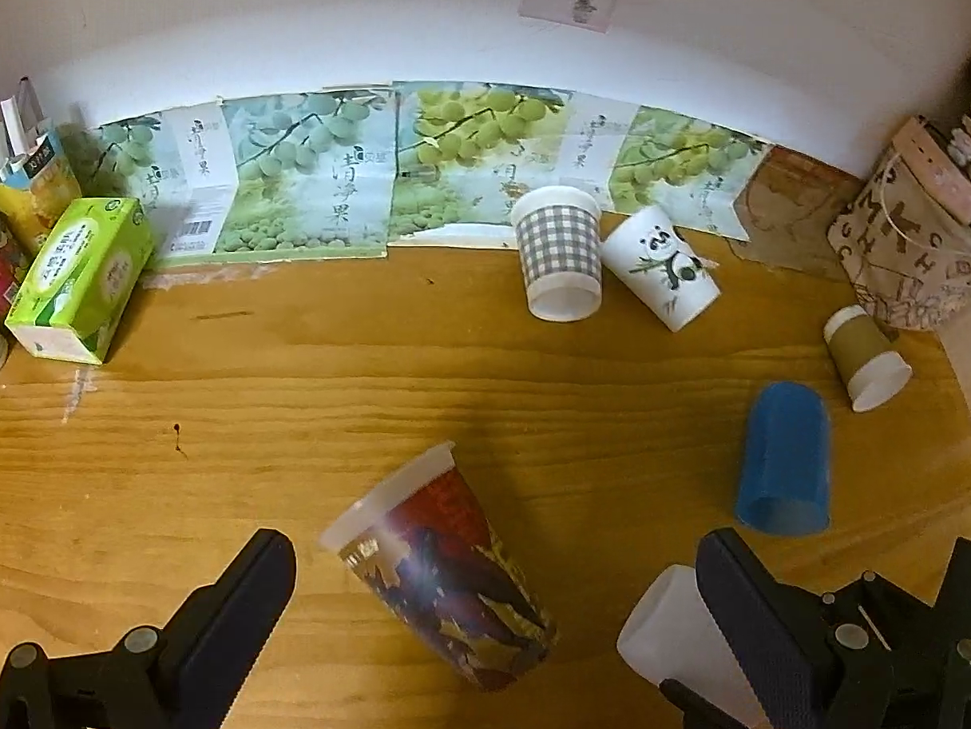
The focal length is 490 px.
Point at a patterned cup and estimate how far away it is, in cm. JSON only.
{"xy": [559, 240], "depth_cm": 32.5}
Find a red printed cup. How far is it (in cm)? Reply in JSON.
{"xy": [417, 539], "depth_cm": 20.4}
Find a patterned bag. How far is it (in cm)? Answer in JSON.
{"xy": [900, 250], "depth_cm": 37.2}
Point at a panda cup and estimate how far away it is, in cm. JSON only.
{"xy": [647, 254], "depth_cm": 33.9}
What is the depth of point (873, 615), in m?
0.168
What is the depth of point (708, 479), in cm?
31.9
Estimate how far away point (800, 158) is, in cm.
40.5
